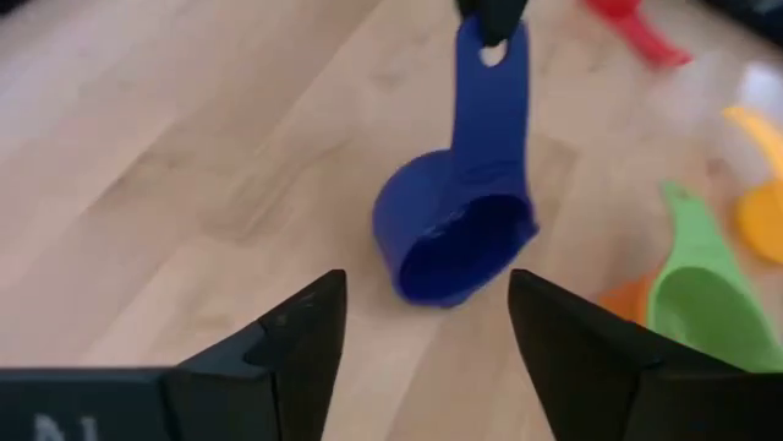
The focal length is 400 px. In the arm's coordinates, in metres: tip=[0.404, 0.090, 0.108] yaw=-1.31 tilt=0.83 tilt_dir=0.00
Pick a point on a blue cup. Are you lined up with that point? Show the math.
Blue cup: pixel (471, 222)
Where the gripper would land if lowered vertically: (358, 351)
Gap right in the image: about 0.050 m
Gap up in the image: about 0.060 m
Image right, in the arm's axes = (cos(yaw), sin(yaw)) = (cos(-1.31), sin(-1.31)) = (0.258, -0.966)
Image up, in the arm's axes = (-sin(yaw), cos(yaw)) = (0.966, 0.258)
Move = gap right * image right + gap up * image up = 0.050 * (0.258, -0.966) + 0.060 * (0.966, 0.258) = (0.071, -0.033) m
Target = tip + move = (0.404, 0.090) + (0.071, -0.033) = (0.475, 0.057) m
Length of the move = sqrt(0.071^2 + (-0.033)^2) = 0.078 m
Lined up (within 0.02 m)? 0.078 >= 0.02, so no
